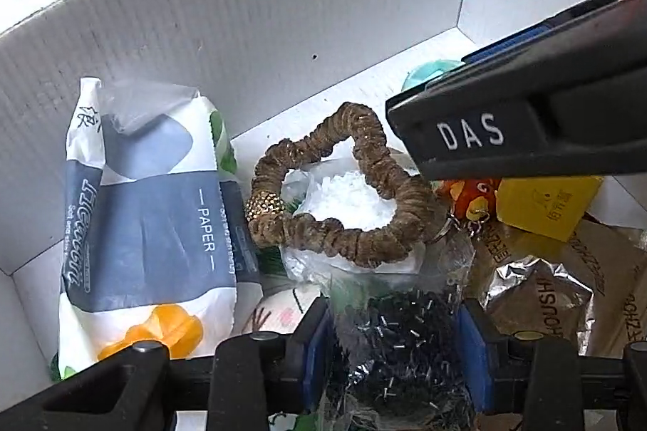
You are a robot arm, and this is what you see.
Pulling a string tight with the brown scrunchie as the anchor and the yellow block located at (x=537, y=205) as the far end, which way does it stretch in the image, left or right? Right
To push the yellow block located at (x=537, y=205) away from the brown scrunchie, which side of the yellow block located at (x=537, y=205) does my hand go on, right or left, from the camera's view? Left
